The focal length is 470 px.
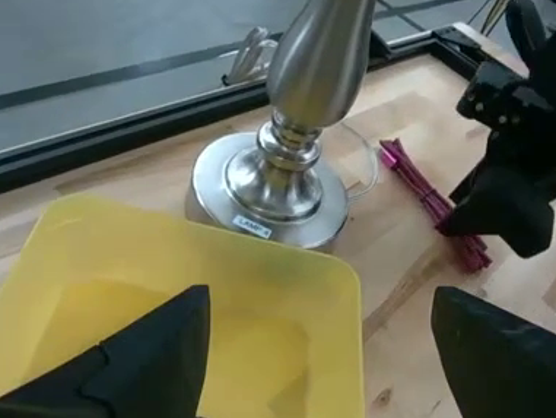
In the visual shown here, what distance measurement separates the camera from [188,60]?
215.5cm

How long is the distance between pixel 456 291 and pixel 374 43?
557 mm

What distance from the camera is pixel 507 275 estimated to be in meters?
0.42

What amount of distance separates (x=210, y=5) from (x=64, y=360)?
258.4 cm

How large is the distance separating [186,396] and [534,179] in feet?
1.11

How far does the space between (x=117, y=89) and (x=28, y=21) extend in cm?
55.6

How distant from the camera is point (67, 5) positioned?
7.153ft

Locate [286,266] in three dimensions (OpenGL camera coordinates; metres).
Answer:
(0.005, -0.037, -0.298)

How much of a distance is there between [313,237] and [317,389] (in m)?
0.10

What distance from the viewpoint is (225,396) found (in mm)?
281

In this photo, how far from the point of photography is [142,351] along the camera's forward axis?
0.235ft

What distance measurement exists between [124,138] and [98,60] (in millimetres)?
1787

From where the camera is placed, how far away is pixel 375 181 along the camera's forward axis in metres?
0.46

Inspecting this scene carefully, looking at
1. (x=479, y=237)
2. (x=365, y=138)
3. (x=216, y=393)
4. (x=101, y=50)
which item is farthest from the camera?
(x=101, y=50)

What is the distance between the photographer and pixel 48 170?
1.156ft

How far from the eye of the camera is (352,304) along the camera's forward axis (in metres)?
0.28

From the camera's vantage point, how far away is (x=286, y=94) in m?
0.29

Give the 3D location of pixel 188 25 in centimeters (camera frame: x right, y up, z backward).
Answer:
(-44.0, 90.4, -235.9)

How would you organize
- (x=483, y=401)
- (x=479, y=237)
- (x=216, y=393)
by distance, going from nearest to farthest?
(x=483, y=401) → (x=216, y=393) → (x=479, y=237)

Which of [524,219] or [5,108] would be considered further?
[5,108]

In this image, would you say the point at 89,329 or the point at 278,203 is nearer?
the point at 89,329

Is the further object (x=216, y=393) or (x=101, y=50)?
(x=101, y=50)

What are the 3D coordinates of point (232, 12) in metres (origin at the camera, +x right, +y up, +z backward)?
(-0.243, 1.052, -2.562)
